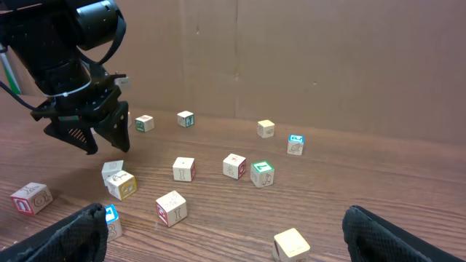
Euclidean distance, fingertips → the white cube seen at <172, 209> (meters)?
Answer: ~0.236 m
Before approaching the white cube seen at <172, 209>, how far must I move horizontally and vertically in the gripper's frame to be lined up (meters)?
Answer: left 0.078 m; down 0.151 m
